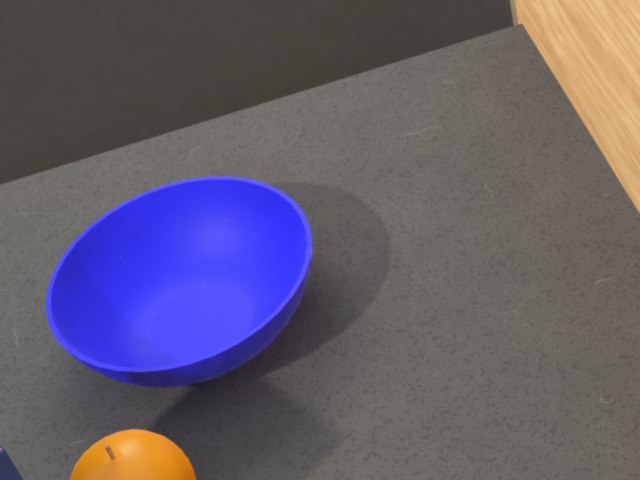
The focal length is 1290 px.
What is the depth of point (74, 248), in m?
0.811
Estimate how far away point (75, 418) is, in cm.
77.5
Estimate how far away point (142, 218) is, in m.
0.838
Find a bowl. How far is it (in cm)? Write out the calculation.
Location: (182, 281)
Endpoints: (59, 341), (308, 225)
Size in pixels = √((308 - 59)² + (341 - 225)²) = 275 px
Actual size ≈ 16.2 cm
Distance from the camera = focal length · actual size / size in pixels = 1290 · 16.2 / 275 = 76.0 cm
